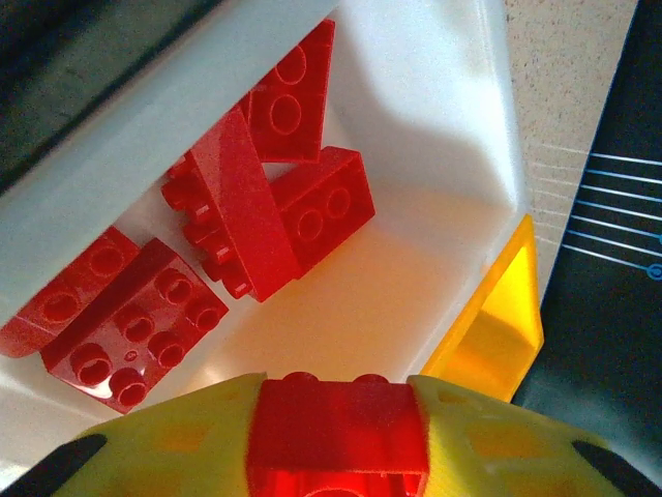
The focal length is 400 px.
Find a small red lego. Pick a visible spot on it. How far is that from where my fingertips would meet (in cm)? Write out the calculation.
Where the fingertips would meet: at (336, 396), depth ≈ 9.3 cm
Small red lego: at (217, 183), depth ≈ 12.1 cm
Ahead = object depth - fingertip depth = 12.1 - 9.3 = 2.8 cm
Right of the fingertips ≈ -3.5 cm
Down from the fingertips ≈ -5.3 cm
Total distance = sqrt(ahead^2 + right^2 + down^2) = sqrt(2.8^2 + (-3.5)^2 + (-5.3)^2) = 6.9 cm
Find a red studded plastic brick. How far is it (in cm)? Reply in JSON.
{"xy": [348, 439], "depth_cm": 7.4}
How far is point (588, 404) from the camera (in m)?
0.490
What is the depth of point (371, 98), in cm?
15.4
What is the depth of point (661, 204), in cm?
41.8
